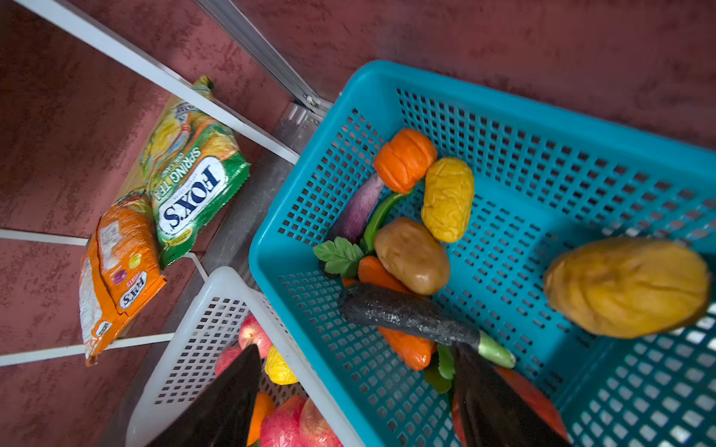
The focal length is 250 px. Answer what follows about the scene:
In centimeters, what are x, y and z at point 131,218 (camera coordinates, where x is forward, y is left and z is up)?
(27.4, 24.2, -0.1)

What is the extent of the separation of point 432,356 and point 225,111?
1.008ft

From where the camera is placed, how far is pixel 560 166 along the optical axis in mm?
202

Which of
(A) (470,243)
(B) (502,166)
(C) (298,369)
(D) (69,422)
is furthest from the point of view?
(D) (69,422)

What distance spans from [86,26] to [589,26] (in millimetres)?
317

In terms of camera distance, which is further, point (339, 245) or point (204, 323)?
point (204, 323)

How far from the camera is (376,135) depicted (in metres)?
0.32

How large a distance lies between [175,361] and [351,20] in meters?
0.44

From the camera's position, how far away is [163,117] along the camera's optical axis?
28.9 centimetres

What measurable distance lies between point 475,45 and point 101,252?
408 mm

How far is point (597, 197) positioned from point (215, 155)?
339 mm

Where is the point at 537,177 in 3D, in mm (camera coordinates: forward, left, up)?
(233, -170, 35)

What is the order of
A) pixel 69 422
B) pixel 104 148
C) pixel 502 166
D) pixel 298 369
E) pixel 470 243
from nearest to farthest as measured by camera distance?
pixel 298 369 < pixel 502 166 < pixel 470 243 < pixel 104 148 < pixel 69 422

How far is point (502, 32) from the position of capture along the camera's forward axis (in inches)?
6.47

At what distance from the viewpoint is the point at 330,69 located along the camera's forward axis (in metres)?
0.38

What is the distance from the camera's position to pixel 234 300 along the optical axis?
349 millimetres

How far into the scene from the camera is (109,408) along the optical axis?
568 mm

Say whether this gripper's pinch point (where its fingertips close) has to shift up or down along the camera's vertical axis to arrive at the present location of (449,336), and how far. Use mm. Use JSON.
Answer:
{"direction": "down", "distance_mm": 49}

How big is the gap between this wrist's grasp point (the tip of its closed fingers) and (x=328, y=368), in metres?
0.14

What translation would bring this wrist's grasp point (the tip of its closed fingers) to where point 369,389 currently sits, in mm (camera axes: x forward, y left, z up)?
(120, -14, -87)

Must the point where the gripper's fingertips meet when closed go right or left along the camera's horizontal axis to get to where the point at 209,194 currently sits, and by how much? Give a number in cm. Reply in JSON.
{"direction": "left", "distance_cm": 14.3}

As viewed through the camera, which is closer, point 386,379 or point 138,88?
point 386,379

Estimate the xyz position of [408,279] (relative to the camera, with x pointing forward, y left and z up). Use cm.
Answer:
(25.3, -5.5, -5.9)

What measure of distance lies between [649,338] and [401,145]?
24.6cm

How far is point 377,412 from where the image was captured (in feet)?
0.66

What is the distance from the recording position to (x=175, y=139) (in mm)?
270

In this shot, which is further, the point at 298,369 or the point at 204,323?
the point at 204,323
